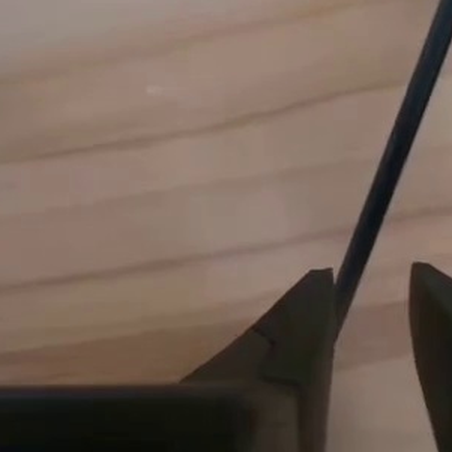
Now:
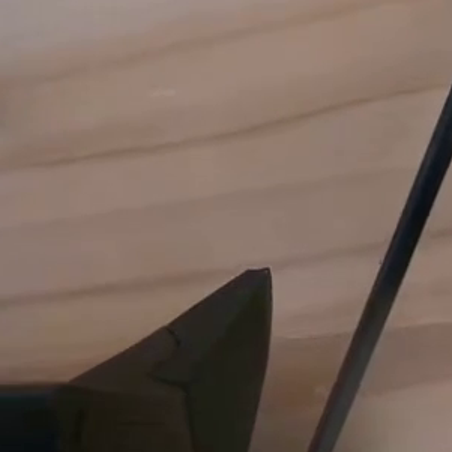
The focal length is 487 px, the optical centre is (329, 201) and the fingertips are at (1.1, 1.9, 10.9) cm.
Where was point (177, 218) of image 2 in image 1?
[167, 206]
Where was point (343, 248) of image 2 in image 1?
[316, 231]
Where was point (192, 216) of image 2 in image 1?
[180, 205]
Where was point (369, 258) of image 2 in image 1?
[339, 242]
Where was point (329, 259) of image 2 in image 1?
[303, 242]
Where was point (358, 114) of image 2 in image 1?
[330, 108]
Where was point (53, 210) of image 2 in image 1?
[48, 201]
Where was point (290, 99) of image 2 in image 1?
[269, 95]
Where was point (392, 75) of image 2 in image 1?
[361, 72]
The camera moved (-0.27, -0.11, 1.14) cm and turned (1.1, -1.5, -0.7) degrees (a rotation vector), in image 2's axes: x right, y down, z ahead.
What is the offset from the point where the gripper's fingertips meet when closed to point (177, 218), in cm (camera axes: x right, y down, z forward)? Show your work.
Same point in image 1: (167, 206)
Lens distortion: small
Corrected for the turn = (167, 206) rotated by (-1.1, 1.5, 0.7) degrees = (181, 213)
Shift in y = 213 − 218 = -5 px, too small to triangulate
Depth by eye ≈ 13.7 cm
Right of the camera = (x − centre x) × depth ÷ focal length = (177 − 329) × 13.7 ÷ 487 = -4.3 cm
Down from the camera = (y − centre y) × depth ÷ focal length = (218 − 201) × 13.7 ÷ 487 = 0.5 cm
Offset = (right, down, depth) − fingertips = (-4.3, 0.5, 13.7) − (1.1, 1.9, 10.9) = (-5.4, -1.4, 2.8) cm
Between the fingers? no
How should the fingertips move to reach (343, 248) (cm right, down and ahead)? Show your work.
Same point in image 1: (316, 231)
Lens distortion: small, but the point shifts too little to triangulate reliably
Depth by eye ≈ 13.5 cm
Right of the camera = (x − centre x) × depth ÷ focal length = (343 − 329) × 13.5 ÷ 487 = 0.4 cm
Down from the camera = (y − centre y) × depth ÷ focal length = (248 − 201) × 13.5 ÷ 487 = 1.3 cm
Offset = (right, down, depth) − fingertips = (0.4, 1.3, 13.5) − (1.1, 1.9, 10.9) = (-0.7, -0.6, 2.6) cm
Between the fingers? no
